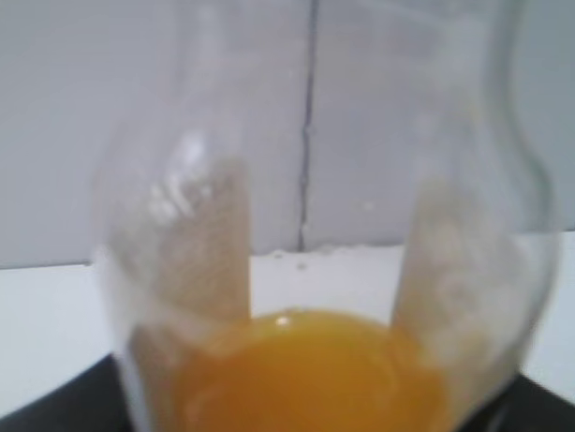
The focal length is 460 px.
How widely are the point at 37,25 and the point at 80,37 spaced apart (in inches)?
0.60

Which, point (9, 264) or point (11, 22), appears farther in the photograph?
point (9, 264)

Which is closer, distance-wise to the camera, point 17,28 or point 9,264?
point 17,28

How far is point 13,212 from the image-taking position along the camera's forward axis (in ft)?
0.76

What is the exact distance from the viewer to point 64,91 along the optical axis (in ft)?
0.66

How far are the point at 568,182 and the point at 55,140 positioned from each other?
10.50 inches

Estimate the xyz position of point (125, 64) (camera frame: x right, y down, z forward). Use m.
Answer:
(-0.072, -0.068, 0.205)

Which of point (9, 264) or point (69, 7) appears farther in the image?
point (9, 264)

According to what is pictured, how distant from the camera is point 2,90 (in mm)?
194

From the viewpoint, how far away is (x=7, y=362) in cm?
20.2

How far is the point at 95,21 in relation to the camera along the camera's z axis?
0.619 feet

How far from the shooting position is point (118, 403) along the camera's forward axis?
7.1 centimetres

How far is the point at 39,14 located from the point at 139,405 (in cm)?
16.8

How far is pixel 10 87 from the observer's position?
194 mm

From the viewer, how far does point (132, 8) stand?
194 millimetres

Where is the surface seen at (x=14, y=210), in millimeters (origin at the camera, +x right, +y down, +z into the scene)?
(-135, -3, 231)
